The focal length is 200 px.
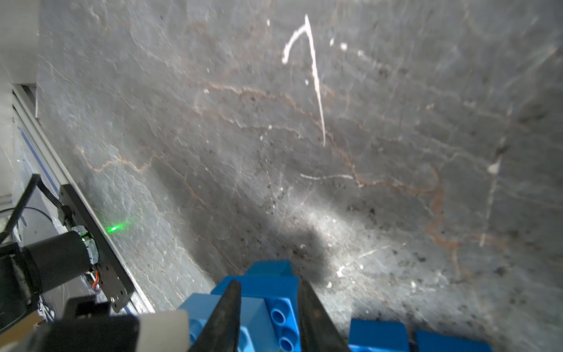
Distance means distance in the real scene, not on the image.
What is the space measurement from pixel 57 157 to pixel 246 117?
14.55 inches

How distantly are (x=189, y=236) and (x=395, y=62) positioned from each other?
0.677ft

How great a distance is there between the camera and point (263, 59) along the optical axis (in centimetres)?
13.0

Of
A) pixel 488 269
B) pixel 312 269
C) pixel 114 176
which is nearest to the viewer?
pixel 488 269

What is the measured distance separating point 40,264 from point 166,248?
18.0 cm

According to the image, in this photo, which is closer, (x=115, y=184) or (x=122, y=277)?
(x=115, y=184)

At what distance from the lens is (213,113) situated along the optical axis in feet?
0.516

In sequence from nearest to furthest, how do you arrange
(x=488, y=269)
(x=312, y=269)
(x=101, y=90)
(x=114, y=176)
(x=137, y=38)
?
(x=488, y=269)
(x=312, y=269)
(x=137, y=38)
(x=101, y=90)
(x=114, y=176)

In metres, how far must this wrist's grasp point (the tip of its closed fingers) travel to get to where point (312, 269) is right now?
0.055

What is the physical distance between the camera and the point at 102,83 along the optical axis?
8.71 inches

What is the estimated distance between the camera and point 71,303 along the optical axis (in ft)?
0.410

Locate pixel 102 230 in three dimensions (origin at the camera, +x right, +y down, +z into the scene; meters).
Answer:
(-0.248, 0.073, 0.289)

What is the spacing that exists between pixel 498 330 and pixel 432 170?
0.082 meters

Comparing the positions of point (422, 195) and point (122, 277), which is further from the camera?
point (122, 277)

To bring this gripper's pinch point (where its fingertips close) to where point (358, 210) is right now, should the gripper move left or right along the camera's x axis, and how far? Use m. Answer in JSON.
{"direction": "right", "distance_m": 0.052}

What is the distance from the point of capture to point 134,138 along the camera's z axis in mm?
211

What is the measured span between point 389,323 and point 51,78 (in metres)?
0.466

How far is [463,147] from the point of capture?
0.305ft

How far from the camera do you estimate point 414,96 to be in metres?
0.098

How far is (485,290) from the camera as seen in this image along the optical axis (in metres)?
0.099

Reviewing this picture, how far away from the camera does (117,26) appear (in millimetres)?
192

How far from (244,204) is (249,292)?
58 mm

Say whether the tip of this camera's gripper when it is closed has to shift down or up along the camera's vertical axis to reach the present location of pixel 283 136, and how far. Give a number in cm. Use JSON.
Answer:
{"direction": "up", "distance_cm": 7.6}

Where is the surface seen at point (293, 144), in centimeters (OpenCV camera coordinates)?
(1.5, -2.0, 13.1)

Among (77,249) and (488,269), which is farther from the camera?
(77,249)

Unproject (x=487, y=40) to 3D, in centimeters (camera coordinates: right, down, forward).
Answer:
(9.1, -5.4, 8.4)

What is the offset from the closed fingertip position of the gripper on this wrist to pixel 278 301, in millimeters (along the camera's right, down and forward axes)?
(3, 18, 20)
